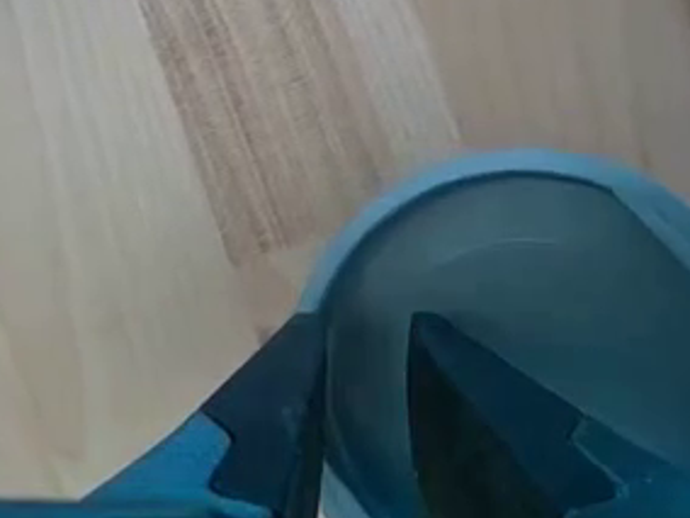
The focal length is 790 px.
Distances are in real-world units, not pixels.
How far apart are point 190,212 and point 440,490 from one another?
7.6 cm

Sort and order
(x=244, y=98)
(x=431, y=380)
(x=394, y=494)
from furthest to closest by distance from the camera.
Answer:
(x=244, y=98)
(x=394, y=494)
(x=431, y=380)

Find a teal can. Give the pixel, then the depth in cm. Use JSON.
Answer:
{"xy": [598, 348], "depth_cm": 13.7}

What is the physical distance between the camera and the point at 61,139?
0.480 ft

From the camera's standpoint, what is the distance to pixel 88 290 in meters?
0.149

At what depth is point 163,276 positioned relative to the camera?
14.8 centimetres

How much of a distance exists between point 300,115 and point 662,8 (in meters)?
0.065

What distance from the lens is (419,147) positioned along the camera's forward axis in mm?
141

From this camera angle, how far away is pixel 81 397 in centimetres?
15.2

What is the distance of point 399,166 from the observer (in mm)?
142

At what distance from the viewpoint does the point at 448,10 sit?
13.8 centimetres

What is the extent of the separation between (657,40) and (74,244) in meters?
0.112

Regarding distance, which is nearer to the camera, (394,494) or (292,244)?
(394,494)

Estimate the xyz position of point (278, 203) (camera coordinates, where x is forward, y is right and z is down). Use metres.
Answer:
(0.144, -0.013, -0.010)

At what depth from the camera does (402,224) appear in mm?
135

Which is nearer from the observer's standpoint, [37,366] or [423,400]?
[423,400]

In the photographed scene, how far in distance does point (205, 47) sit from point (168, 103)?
1.2cm

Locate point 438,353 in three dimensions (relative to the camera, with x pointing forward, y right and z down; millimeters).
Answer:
(93, 11, 11)
